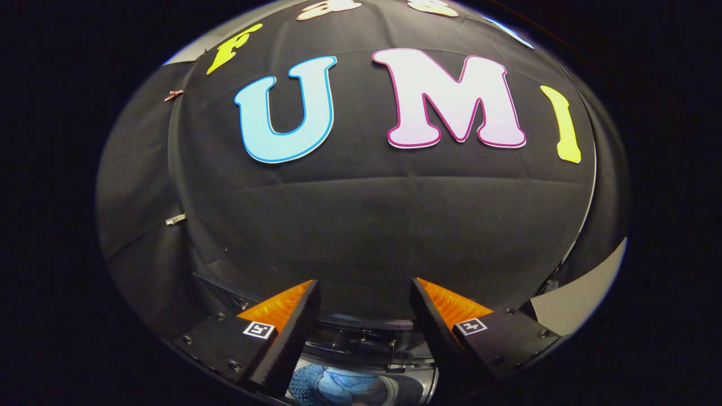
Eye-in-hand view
Say the depth of the point at (408, 220). Round it. -> 0.44 m
checking depth order, the point at (421, 307) or the point at (251, 122) nearer the camera? -> the point at (421, 307)
Let me know the depth of the point at (363, 172). Round it. -> 0.42 m
what is distance of the point at (249, 317) to the camera
Round it. -> 0.08 m
Which is at less depth: the point at (305, 229) or the point at (419, 202)? -> the point at (419, 202)
How far apart, point to point, are the point at (421, 307) and the point at (408, 220)? Round it. -> 0.34 m
